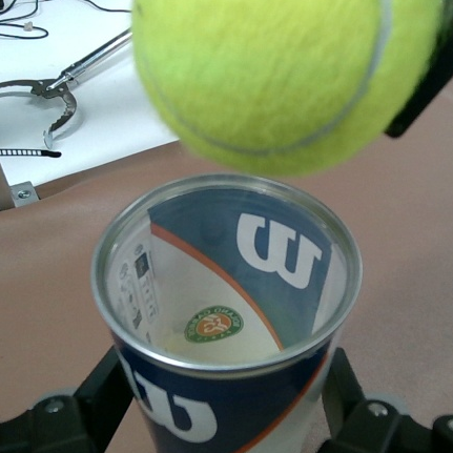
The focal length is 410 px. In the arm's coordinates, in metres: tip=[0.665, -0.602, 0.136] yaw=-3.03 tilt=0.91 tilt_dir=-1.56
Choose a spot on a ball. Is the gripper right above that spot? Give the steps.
Ball: at (282, 63)
Where the gripper would land: below the picture
Gap right in the picture: about 0.004 m
Gap up in the picture: about 0.020 m
Picture right, in the arm's axes = (cos(yaw), sin(yaw)) = (cos(-3.03), sin(-3.03)) = (-0.994, -0.111)
Picture up, in the arm's axes = (-sin(yaw), cos(yaw)) = (0.111, -0.994)
Move = gap right * picture right + gap up * picture up = 0.004 * (-0.994, -0.111) + 0.020 * (0.111, -0.994) = (-0.002, -0.020) m
Goal = tip + move = (0.665, -0.602) + (-0.002, -0.020) = (0.663, -0.622) m
Length of the move = sqrt((-0.002)^2 + (-0.020)^2) = 0.02010 m
Lined up (within 0.02 m)? 0.02010 >= 0.02, so no
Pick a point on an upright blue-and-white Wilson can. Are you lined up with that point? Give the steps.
Upright blue-and-white Wilson can: at (228, 326)
Where the gripper would land: below the picture
Gap right in the picture: about 0.000 m
Gap up in the picture: about 0.023 m
Picture right, in the arm's axes = (cos(yaw), sin(yaw)) = (cos(-3.03), sin(-3.03)) = (-0.994, -0.111)
Picture up, in the arm's axes = (-sin(yaw), cos(yaw)) = (0.111, -0.994)
Move = gap right * picture right + gap up * picture up = 0.000 * (-0.994, -0.111) + 0.023 * (0.111, -0.994) = (0.003, -0.023) m
Goal = tip + move = (0.665, -0.602) + (0.003, -0.023) = (0.668, -0.625) m
Length of the move = sqrt(0.003^2 + (-0.023)^2) = 0.023 m
Lined up (within 0.02 m)? 0.023 >= 0.02, so no
